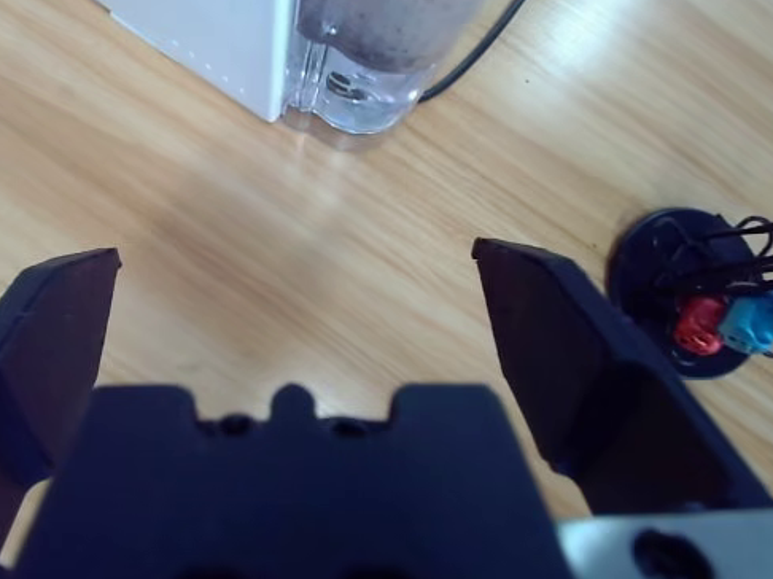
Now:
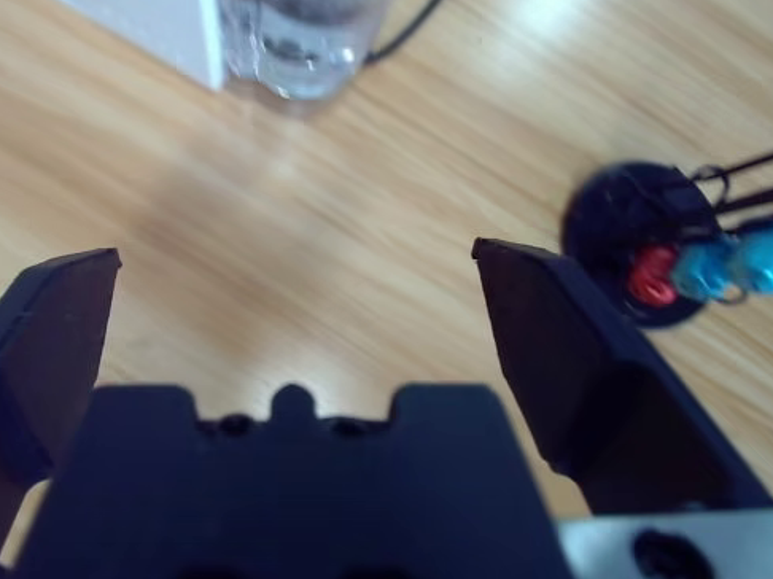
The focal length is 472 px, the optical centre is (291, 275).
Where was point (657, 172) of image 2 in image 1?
[702, 220]
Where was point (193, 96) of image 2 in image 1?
[249, 126]
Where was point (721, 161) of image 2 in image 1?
[767, 213]
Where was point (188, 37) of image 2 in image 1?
[253, 72]
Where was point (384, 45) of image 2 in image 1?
[437, 85]
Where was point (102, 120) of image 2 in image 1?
[162, 145]
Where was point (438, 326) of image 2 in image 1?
[479, 363]
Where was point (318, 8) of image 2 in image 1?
[388, 56]
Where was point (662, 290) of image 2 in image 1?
[709, 340]
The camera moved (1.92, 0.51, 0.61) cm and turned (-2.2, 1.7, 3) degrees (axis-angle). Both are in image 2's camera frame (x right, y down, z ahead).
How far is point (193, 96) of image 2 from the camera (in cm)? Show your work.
Match in image 1: (249, 126)
Lens distortion: small
Without the rotation = (249, 126) rotated by (2.2, -1.7, -3) degrees = (226, 108)
Shift in x = 226 − 193 = 33 px
Pixels from centre = 226 − 291 = -65 px
Depth = (focal length × move right − pixels from centre × move ahead) ÷ shift = (472 × 1.92 − (-65) × 0.61) ÷ 33 = (906.24 − (-39.65)) ÷ 33 = 945.89 ÷ 33 = 28.7 cm
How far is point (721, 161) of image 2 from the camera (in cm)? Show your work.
Match in image 1: (767, 213)
Lens distortion: too large to triangulate
Depth ≈ 31.8 cm
